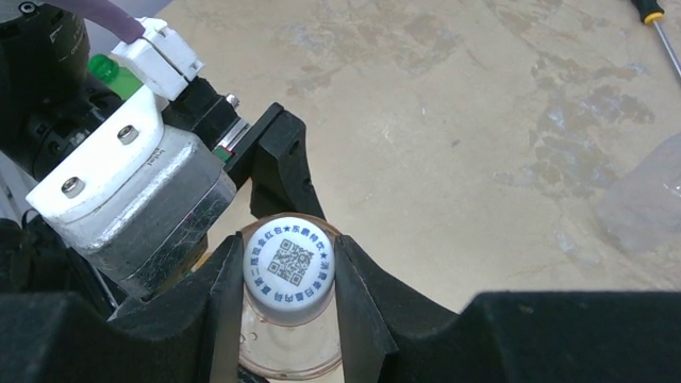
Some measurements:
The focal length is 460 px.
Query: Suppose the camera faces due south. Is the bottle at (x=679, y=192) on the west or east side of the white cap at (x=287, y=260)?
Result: west
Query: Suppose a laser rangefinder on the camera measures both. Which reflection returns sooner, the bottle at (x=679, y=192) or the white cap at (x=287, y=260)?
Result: the white cap
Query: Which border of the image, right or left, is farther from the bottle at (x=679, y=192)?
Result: left
